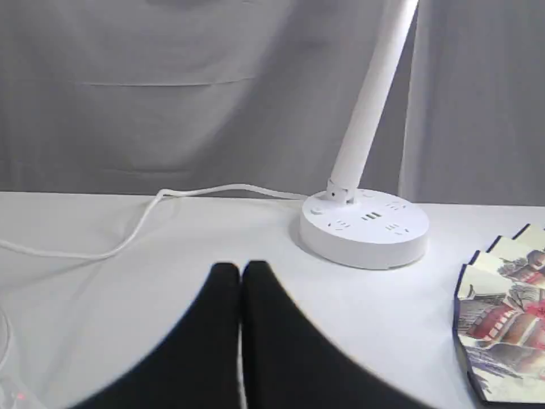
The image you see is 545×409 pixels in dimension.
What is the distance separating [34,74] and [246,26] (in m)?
0.611

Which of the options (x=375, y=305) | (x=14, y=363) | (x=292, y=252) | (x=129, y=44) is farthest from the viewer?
(x=129, y=44)

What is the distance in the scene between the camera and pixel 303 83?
139.9cm

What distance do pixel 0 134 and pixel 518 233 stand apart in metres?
1.379

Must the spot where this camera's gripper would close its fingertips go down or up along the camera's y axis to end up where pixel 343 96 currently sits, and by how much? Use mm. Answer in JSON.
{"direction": "up", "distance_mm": 317}

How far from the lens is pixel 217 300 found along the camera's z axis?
0.312 ft

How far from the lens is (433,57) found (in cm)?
136.7

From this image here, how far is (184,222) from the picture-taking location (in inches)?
25.19

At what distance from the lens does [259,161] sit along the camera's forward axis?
4.821 feet

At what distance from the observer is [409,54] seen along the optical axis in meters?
1.364

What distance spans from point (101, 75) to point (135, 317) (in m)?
1.101

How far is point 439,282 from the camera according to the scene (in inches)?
21.50

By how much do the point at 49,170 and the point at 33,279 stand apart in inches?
43.13

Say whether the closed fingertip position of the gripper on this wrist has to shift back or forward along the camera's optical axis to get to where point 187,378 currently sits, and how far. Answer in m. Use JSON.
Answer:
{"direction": "back", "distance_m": 0.053}

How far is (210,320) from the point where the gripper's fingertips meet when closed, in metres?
0.035

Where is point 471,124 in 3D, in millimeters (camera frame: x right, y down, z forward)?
(535, -217, 1423)

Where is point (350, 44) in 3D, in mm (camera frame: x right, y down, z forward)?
(207, -427, 1362)

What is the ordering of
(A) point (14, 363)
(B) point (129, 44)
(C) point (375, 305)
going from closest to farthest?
(A) point (14, 363), (C) point (375, 305), (B) point (129, 44)

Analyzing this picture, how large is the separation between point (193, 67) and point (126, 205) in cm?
81.3

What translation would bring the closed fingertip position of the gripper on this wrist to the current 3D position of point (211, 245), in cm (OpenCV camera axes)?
(-6.3, 2.5, 46.9)

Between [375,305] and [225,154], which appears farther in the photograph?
[225,154]

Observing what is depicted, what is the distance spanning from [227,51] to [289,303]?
4.456 feet

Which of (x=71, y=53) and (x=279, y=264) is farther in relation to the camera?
(x=71, y=53)

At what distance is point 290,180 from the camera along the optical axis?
58.39 inches

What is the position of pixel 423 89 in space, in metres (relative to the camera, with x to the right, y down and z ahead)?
(0.401, -0.308, 1.392)

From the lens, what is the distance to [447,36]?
53.10 inches
